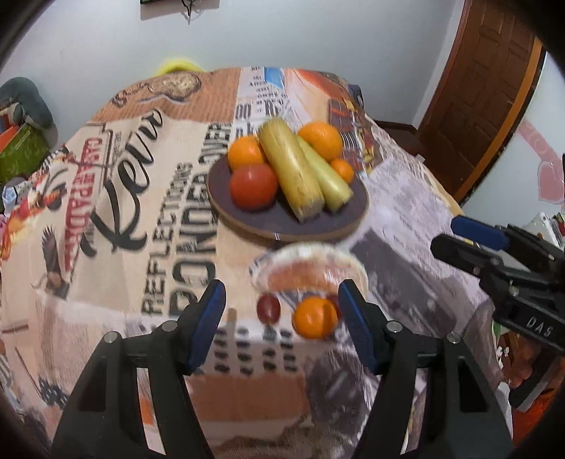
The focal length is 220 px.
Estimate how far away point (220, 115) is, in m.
0.367
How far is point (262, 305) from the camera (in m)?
0.164
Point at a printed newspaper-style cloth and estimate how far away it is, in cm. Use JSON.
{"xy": [116, 239], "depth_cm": 18.6}
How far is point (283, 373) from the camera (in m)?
0.140
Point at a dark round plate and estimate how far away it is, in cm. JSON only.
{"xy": [277, 224], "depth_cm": 21.8}
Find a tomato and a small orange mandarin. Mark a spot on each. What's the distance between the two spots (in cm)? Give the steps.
Tomato: pixel (254, 185), depth ~ 20.5 cm
Small orange mandarin: pixel (314, 317), depth ~ 15.2 cm
Gap in the image plane ~ 12.0 cm
Depth gap = 20.5 - 15.2 = 5.3 cm
Total distance = sqrt(gap in the image plane**2 + depth gap**2) = sqrt(12.0**2 + 5.3**2) = 13.1 cm
